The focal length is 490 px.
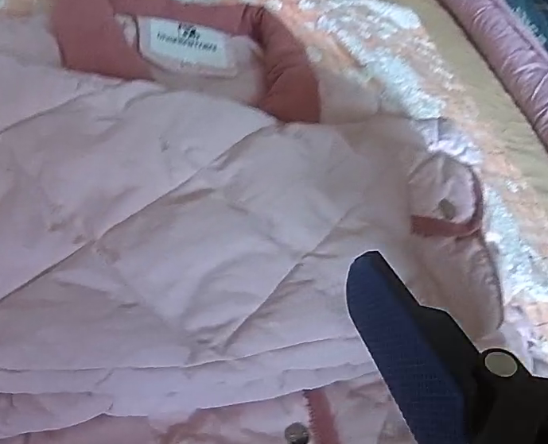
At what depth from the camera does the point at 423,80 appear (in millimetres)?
626

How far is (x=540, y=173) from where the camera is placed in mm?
690

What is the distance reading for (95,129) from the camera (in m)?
0.24

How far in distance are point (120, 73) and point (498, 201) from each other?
1.507 feet

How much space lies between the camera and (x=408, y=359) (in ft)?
0.30

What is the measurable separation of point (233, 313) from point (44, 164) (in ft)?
0.38

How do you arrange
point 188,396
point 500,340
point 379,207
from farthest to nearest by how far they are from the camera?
point 500,340
point 379,207
point 188,396

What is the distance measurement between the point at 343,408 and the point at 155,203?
16.9 centimetres

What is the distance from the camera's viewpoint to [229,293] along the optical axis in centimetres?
23.0

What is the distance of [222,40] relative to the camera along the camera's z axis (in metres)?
0.41

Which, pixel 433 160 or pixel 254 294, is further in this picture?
pixel 433 160

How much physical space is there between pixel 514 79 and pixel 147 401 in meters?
0.85

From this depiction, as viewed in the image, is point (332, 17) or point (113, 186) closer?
point (113, 186)

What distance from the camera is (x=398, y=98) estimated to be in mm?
558

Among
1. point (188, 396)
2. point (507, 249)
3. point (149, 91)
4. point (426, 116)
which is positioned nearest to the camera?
point (188, 396)

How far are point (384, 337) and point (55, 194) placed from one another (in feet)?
0.55

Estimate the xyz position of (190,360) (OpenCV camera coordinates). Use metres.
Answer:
(-0.034, 0.062, 0.208)

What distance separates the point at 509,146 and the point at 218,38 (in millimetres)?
498

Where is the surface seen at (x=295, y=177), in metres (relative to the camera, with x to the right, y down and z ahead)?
(0.013, -0.025, 0.284)

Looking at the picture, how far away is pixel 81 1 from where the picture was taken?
328mm

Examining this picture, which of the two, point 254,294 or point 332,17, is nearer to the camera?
point 254,294

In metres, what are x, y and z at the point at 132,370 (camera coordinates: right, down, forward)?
(-0.056, 0.064, 0.195)

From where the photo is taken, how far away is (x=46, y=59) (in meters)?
0.30
